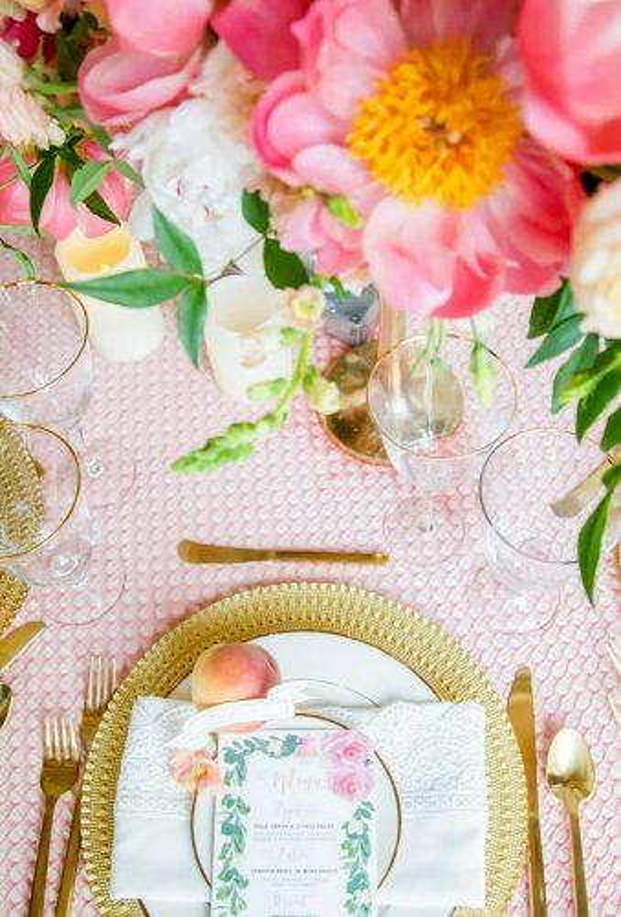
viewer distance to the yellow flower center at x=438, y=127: 71.1 centimeters
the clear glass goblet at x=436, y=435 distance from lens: 108.7 centimeters
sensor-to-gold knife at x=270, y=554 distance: 108.6 centimeters
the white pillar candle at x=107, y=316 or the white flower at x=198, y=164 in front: The white flower
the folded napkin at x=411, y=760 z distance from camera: 99.1 centimeters
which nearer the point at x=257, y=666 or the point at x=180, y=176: The point at x=180, y=176
